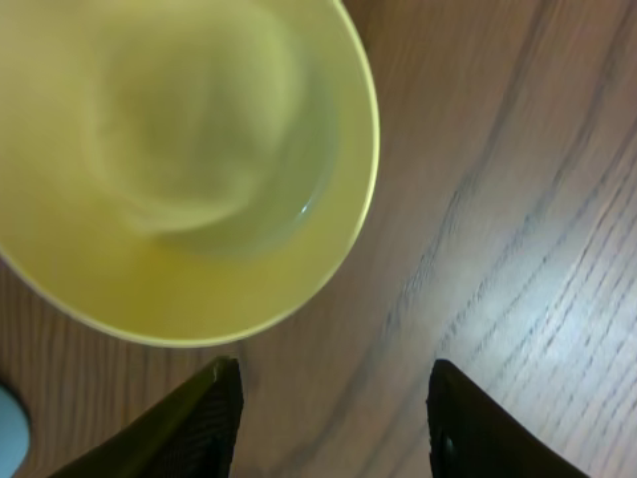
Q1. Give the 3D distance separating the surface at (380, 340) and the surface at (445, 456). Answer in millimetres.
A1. 88 millimetres

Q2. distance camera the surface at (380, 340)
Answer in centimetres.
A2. 17.1 centimetres

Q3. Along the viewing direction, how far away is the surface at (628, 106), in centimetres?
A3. 14.0 centimetres

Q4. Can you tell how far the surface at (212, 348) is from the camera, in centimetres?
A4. 18.1 centimetres

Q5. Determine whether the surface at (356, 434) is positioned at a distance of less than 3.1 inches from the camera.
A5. no

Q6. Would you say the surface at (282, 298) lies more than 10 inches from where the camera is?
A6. no

